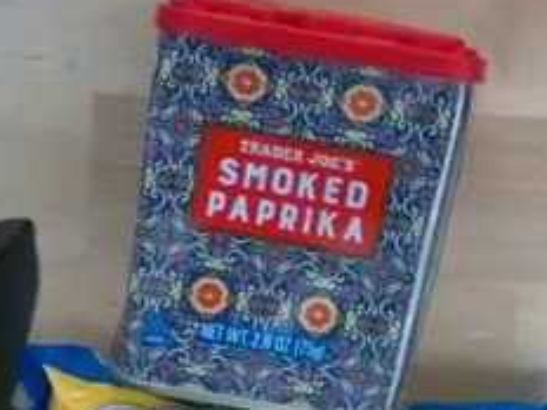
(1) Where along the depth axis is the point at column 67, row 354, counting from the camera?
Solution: 196 mm
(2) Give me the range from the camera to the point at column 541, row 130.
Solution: 195 mm
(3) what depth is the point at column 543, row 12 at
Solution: 187 mm
